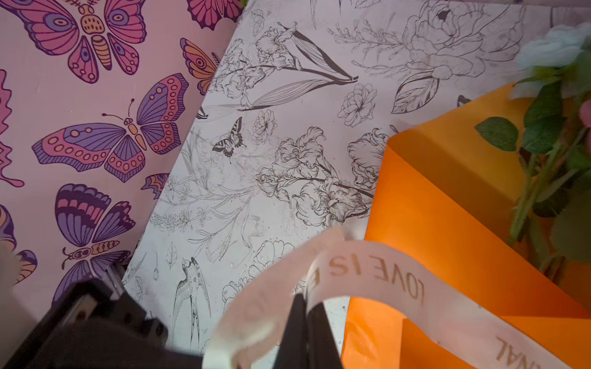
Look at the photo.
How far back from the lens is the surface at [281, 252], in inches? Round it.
15
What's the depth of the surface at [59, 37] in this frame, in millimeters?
396
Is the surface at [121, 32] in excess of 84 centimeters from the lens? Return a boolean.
False
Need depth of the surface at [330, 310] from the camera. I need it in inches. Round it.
13
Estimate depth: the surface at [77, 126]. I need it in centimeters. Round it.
46
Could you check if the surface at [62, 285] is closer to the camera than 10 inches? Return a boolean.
False
